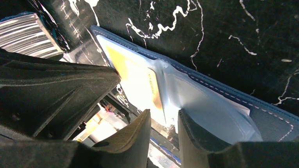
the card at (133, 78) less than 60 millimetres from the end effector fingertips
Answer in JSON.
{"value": true}
